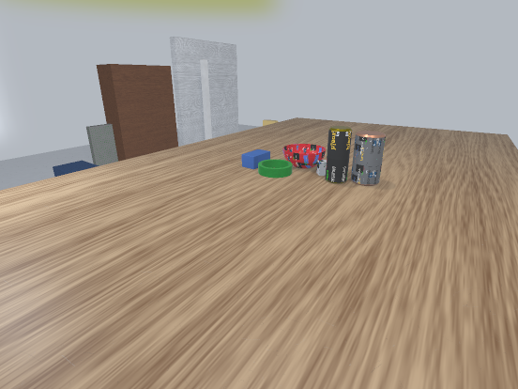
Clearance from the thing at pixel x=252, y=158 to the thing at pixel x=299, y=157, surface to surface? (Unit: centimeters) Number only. 4
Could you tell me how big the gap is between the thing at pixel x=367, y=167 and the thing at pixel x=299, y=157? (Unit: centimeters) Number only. 10
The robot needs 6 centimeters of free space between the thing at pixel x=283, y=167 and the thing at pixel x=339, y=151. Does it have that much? yes
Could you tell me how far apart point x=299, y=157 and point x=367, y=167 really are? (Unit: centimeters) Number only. 18
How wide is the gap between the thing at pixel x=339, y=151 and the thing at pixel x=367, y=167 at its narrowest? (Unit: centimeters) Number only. 1
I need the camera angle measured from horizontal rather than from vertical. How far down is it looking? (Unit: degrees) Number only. 23
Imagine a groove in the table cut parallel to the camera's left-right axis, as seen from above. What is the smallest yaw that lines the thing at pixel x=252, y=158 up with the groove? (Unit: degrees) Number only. 51
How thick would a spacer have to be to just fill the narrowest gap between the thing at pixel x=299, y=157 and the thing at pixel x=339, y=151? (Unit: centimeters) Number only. 6
